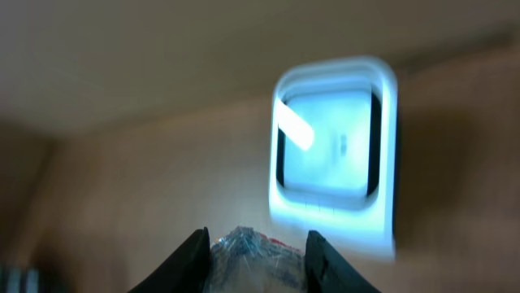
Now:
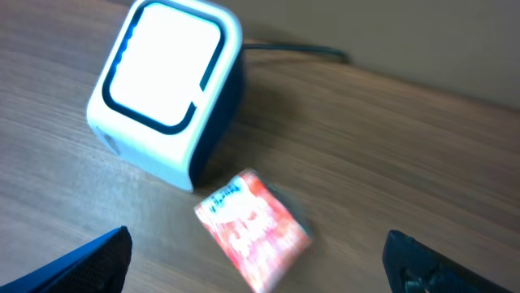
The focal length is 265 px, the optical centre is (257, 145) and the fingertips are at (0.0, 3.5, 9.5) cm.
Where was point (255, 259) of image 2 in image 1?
out of view
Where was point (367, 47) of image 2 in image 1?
out of view
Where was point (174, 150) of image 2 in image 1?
[373, 220]
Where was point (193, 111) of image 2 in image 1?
[377, 174]
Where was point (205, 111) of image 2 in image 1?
[389, 171]
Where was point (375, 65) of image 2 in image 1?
out of view
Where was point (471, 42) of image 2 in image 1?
out of view
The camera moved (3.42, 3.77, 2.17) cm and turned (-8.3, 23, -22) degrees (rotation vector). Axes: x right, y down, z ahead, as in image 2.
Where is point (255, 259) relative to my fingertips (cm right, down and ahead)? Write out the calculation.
Same point in image 1: out of view, so can't triangulate
Estimated depth ~ 18.2 cm
Right of the camera = (x - centre x) * depth / focal length = (255 - 257) * 18.2 / 265 = -0.1 cm
Down from the camera = (y - centre y) * depth / focal length = (259 - 145) * 18.2 / 265 = 7.8 cm
Offset = (right, down, depth) - fingertips = (-0.1, 7.8, 18.2) - (0.0, 3.5, 9.5) = (-0.1, 4.3, 8.7) cm
If I closed now, would that point be between the fingertips? no
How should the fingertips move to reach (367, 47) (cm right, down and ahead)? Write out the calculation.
Same point in image 1: out of view, so can't triangulate
Estimated depth ~ 24.1 cm
Right of the camera = (x - centre x) * depth / focal length = (367 - 257) * 24.1 / 265 = 10.0 cm
Down from the camera = (y - centre y) * depth / focal length = (47 - 145) * 24.1 / 265 = -8.9 cm
Offset = (right, down, depth) - fingertips = (10.0, -8.9, 24.1) - (0.0, 3.5, 9.5) = (10.0, -12.4, 14.6) cm
If I closed now, would that point be between the fingertips? no
